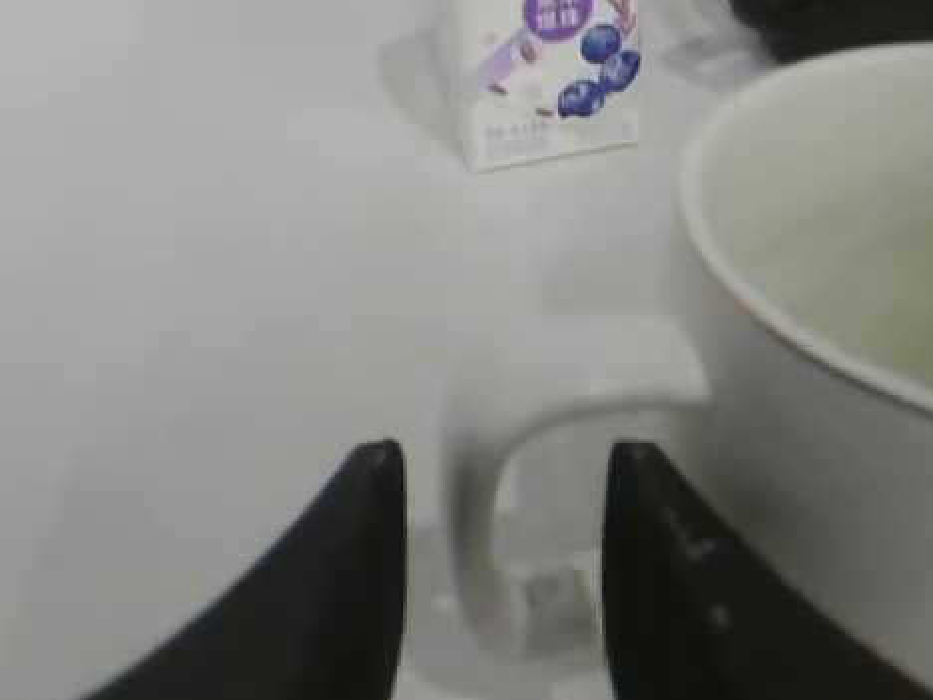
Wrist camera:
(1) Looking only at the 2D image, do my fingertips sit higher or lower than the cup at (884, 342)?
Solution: Lower
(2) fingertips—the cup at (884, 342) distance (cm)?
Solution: Approximately 8.3 centimeters
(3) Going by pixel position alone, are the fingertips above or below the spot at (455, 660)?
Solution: Above
